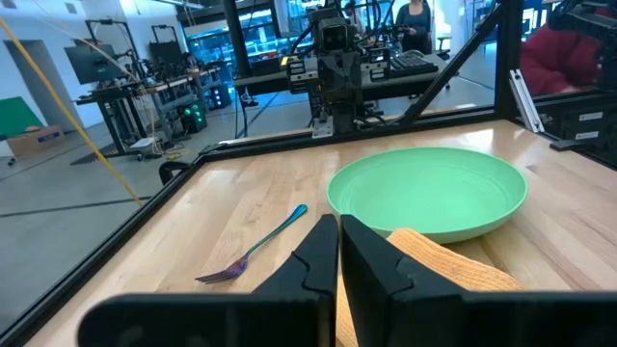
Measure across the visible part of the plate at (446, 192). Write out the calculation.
Actual size ≈ 23.5 cm
Edges: (328, 195), (525, 195)
Size in the image = 525 - 328 = 197 px
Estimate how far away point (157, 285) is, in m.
0.372
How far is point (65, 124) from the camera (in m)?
5.171
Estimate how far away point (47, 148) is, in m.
5.016
